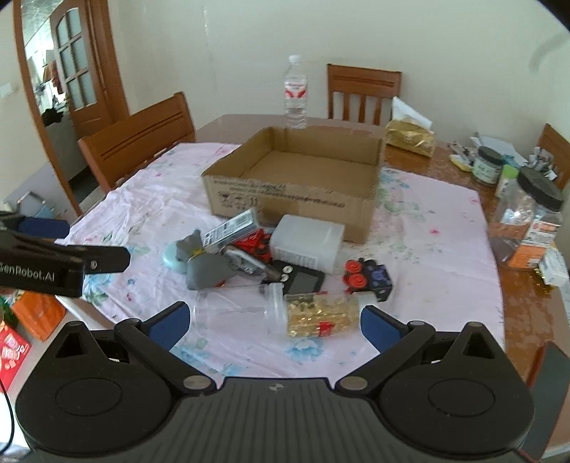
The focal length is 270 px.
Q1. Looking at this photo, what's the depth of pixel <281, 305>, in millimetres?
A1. 244

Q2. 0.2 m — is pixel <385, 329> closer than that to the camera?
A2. yes

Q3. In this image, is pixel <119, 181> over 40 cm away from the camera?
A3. yes

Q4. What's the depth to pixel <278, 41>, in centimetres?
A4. 114.1

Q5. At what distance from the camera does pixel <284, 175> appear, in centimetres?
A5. 48.8

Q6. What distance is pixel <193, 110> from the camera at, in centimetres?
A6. 162.1

